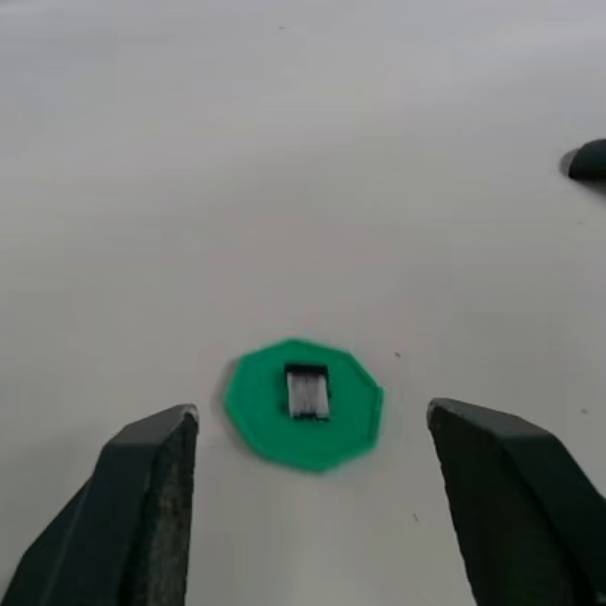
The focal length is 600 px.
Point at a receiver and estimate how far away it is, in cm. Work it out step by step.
Position in the image: (304, 390)
Edges: (285, 393), (328, 391)
Size in the image = √((328 − 285)² + (393 − 391)²) = 43 px
Real size ≈ 1.3 cm
Distance from the camera = focal length × real size ÷ size in the image = 600 × 1.3 ÷ 43 = 18.1 cm
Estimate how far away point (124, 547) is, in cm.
6.1
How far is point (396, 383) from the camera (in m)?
0.198
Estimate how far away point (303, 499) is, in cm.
16.2
